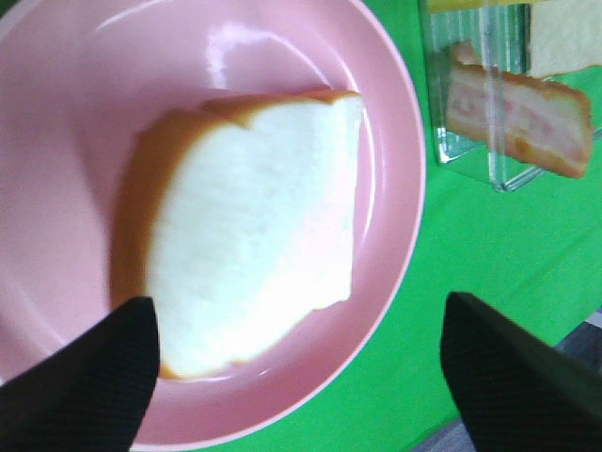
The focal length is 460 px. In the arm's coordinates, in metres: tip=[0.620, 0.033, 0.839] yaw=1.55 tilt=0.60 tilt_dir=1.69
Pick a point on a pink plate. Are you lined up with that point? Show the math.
Pink plate: pixel (92, 70)
Where the gripper would land if lowered vertically: (204, 253)
Gap right in the image ≈ -0.023 m
Gap up in the image ≈ 0.062 m
Image right, in the arm's axes = (cos(yaw), sin(yaw)) = (cos(1.55), sin(1.55)) = (0.021, 1.000)
Image up, in the arm's axes = (-sin(yaw), cos(yaw)) = (-1.000, 0.021)
Move = gap right * image right + gap up * image up = -0.023 * (0.021, 1.000) + 0.062 * (-1.000, 0.021) = (-0.062, -0.022) m
Goal = tip + move = (0.620, 0.033) + (-0.062, -0.022) = (0.558, 0.011) m
Length of the move = sqrt((-0.062)^2 + (-0.022)^2) = 0.066 m
Lined up (within 0.02 m)? 0.066 >= 0.02, so no
